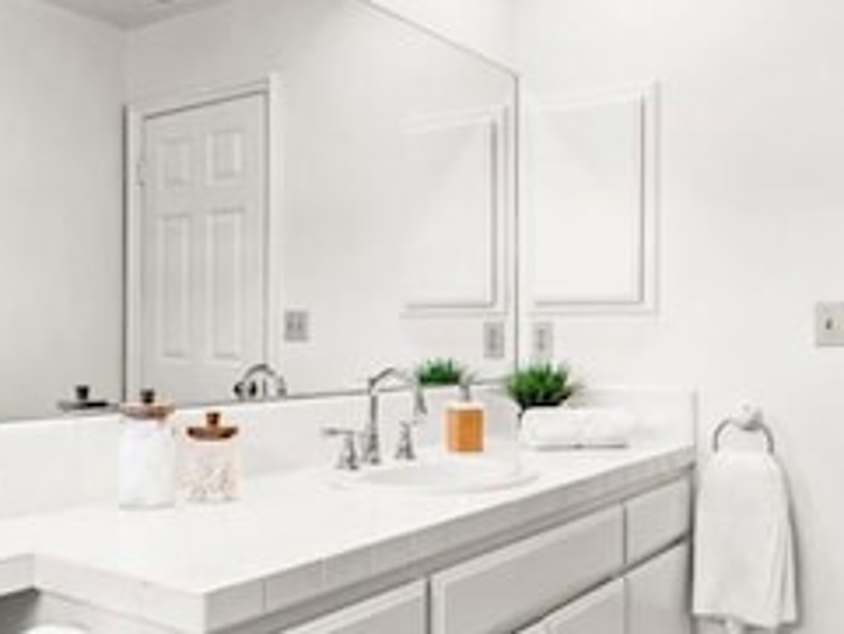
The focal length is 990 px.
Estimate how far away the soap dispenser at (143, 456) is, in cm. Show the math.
Edges: (146, 391), (146, 507)
Physical size ≈ 19.2 cm
Size in pixels = 507 − 391 = 116 px
Distance from the camera = focal length × physical size / size in pixels = 990 × 19.2 / 116 = 163.9 cm
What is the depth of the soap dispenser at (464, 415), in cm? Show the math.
Edges: (465, 376), (465, 455)
Physical size ≈ 19.4 cm
Size in pixels = 455 − 376 = 79 px
Distance from the camera = focal length × physical size / size in pixels = 990 × 19.4 / 79 = 243.1 cm
